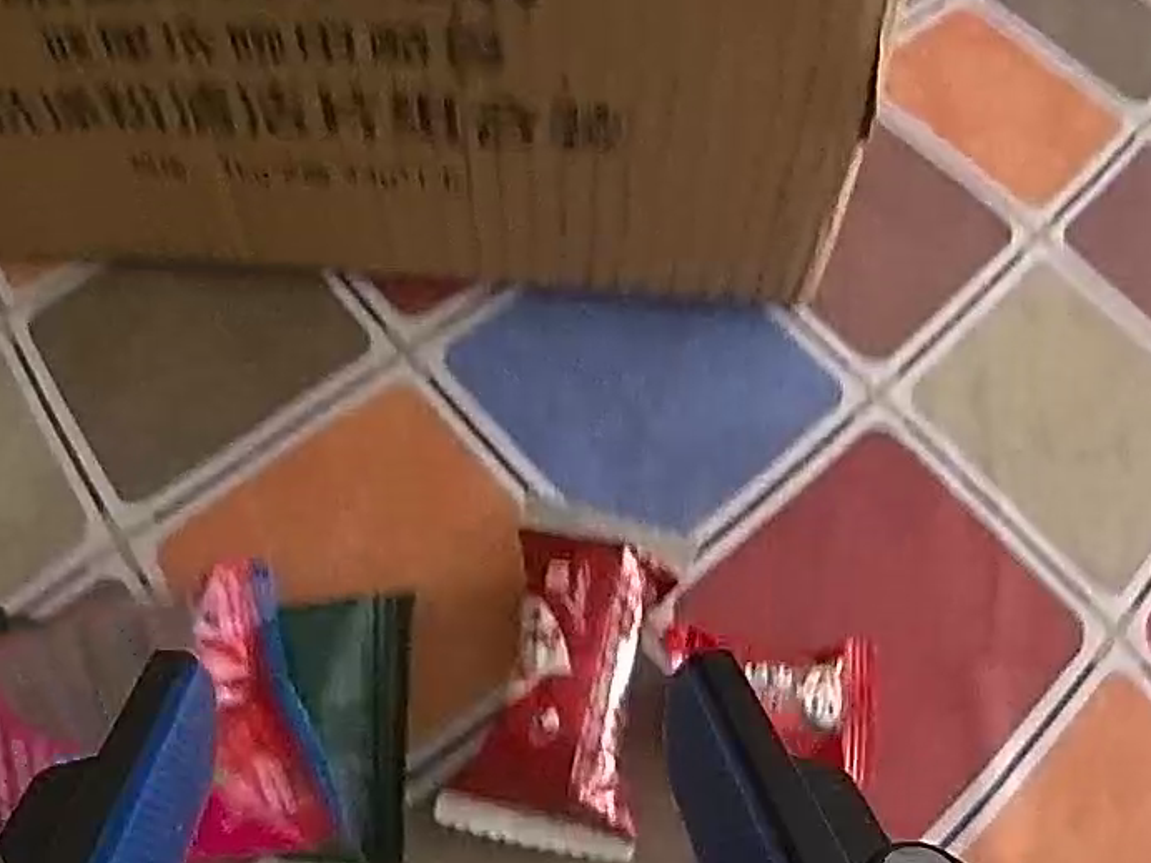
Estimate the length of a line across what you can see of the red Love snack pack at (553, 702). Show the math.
Physical size ≈ 5.6 cm
Edge pixels: (530, 846), (582, 534)
Size in pixels = sqrt((582 - 530)^2 + (846 - 534)^2) = 316 px
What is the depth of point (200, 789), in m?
0.11
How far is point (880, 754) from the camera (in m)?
0.17
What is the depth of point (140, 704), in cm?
10.5
